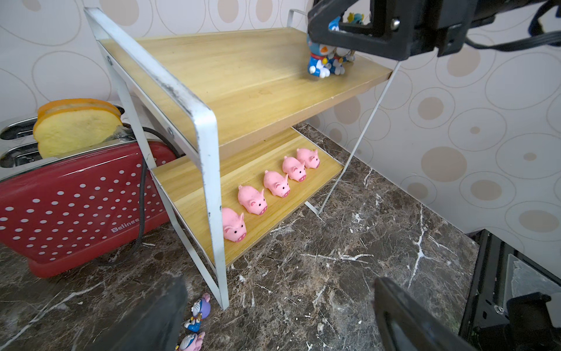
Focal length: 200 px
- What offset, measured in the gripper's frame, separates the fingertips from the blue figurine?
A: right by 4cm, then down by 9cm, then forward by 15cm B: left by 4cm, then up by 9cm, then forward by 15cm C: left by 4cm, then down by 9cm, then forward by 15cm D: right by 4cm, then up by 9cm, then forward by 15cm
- D: right by 4cm, then up by 9cm, then forward by 15cm
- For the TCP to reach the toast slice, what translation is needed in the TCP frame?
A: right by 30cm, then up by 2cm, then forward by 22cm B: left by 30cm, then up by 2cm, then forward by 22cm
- B: left by 30cm, then up by 2cm, then forward by 22cm
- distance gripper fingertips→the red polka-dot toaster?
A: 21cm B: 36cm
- B: 36cm
